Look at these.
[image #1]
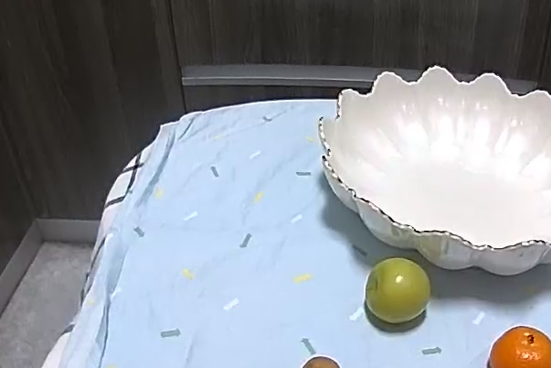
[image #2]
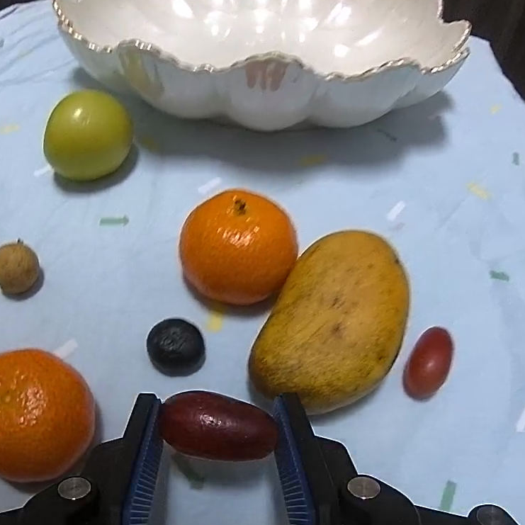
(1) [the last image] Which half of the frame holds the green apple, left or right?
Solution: left
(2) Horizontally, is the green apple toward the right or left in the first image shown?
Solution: right
